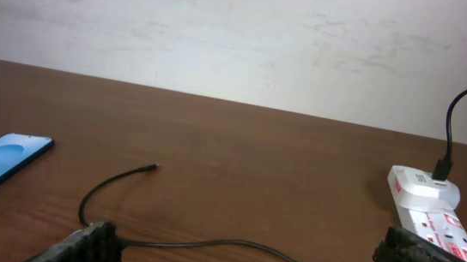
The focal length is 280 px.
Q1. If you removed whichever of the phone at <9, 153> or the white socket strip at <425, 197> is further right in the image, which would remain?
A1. the phone

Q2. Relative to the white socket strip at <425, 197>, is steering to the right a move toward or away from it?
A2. toward

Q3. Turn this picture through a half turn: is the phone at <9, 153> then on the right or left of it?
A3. right

